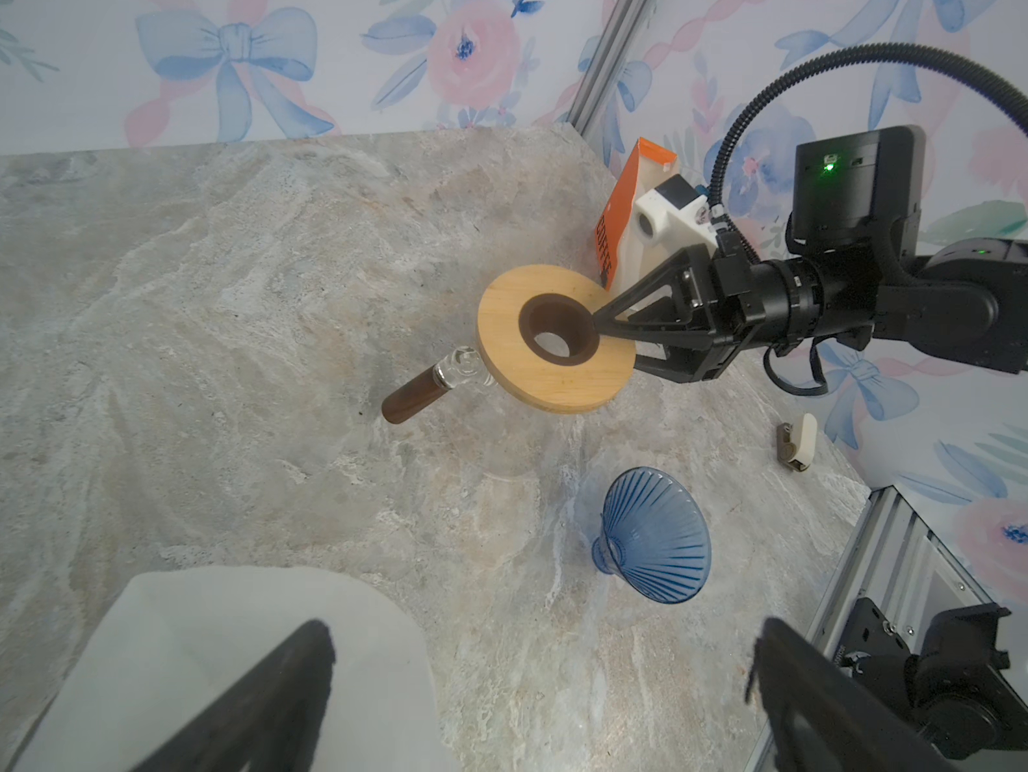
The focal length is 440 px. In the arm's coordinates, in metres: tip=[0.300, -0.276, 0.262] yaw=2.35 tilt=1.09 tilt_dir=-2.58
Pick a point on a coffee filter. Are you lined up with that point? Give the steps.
Coffee filter: at (167, 641)
Going straight down, the gripper lands at: (395, 684)
Error right in the image ≈ -0.084 m
Error up in the image ≈ 0.004 m
Image right, in the arm's axes = (cos(yaw), sin(yaw)) = (cos(2.35), sin(2.35)) = (-0.703, 0.711)
Image up, in the arm's axes = (-sin(yaw), cos(yaw)) = (-0.711, -0.703)
Move = error right × image right + error up × image up = -0.084 × (-0.703, 0.711) + 0.004 × (-0.711, -0.703) = (0.056, -0.063) m
New position = tip + move = (0.300, -0.276) + (0.056, -0.063) = (0.356, -0.339) m
Length of the move = √(0.056² + (-0.063)²) = 0.084 m
Lined up (within 0.02 m)? 0.084 ≥ 0.02, so no
